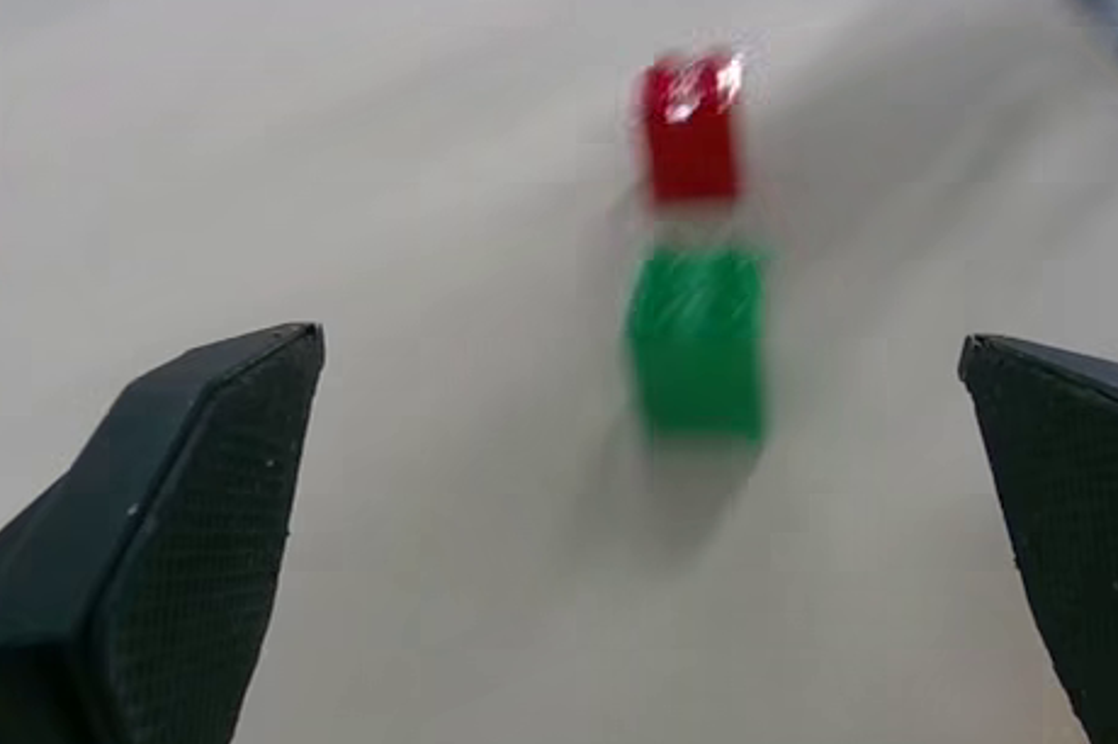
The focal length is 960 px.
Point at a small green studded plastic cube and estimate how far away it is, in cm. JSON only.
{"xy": [691, 329], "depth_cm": 24.1}
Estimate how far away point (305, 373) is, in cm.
9.7
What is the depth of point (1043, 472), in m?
0.086
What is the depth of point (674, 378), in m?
0.248
